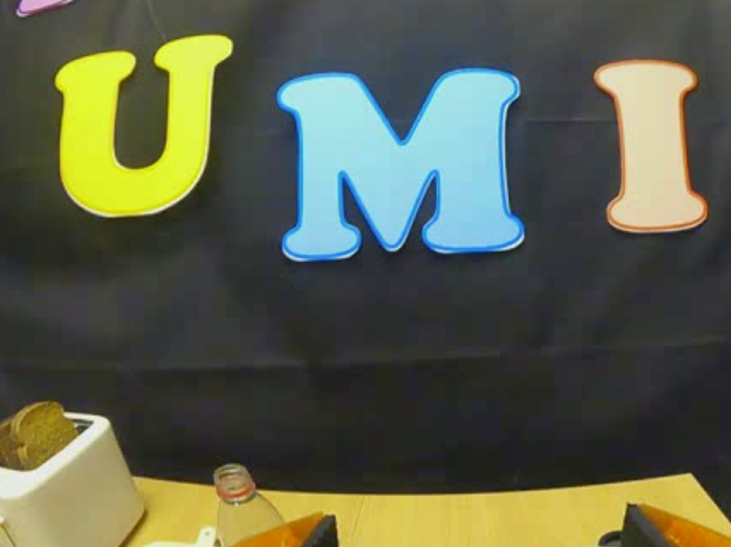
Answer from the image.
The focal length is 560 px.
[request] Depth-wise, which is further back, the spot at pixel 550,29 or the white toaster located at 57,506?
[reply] The farther one is the spot at pixel 550,29.
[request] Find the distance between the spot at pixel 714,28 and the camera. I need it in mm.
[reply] Close to 661 mm.
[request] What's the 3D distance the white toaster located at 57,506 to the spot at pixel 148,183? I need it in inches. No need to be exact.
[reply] Somewhere around 20 in.
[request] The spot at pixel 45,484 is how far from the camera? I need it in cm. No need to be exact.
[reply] 44 cm or so.
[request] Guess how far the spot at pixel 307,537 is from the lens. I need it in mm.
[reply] 129 mm.
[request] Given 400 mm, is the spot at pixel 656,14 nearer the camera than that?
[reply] No.
